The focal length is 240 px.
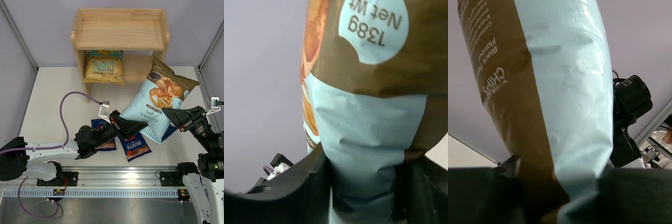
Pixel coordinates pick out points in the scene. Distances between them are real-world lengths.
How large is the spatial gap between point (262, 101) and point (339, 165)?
0.84 m

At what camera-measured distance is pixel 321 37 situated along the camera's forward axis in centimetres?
9.8

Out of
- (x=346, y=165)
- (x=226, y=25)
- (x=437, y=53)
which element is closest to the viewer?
(x=437, y=53)

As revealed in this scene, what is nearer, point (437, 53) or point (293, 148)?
point (437, 53)

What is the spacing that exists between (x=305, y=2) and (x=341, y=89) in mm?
907

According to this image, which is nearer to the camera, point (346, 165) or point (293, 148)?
point (346, 165)

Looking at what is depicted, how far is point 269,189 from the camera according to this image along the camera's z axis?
75mm

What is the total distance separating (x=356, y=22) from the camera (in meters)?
0.08

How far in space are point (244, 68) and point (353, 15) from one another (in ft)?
2.88

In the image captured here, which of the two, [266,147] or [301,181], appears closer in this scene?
[301,181]

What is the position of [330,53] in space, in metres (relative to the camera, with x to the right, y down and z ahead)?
(-0.002, -0.022, 0.092)

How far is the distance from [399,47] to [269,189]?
0.201ft

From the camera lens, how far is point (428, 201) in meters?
0.06

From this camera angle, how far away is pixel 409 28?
0.08 m

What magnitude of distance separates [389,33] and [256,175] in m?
0.91

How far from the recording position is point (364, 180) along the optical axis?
0.343ft

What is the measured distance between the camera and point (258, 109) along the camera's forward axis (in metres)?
0.90

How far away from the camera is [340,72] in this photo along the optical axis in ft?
0.30

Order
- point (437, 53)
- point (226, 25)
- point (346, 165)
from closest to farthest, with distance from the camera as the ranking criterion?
point (437, 53) < point (346, 165) < point (226, 25)

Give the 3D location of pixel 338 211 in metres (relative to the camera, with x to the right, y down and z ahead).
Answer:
(0.002, 0.049, 0.120)

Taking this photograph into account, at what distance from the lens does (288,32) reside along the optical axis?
901mm

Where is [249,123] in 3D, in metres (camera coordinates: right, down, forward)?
(-0.299, 0.041, 0.898)
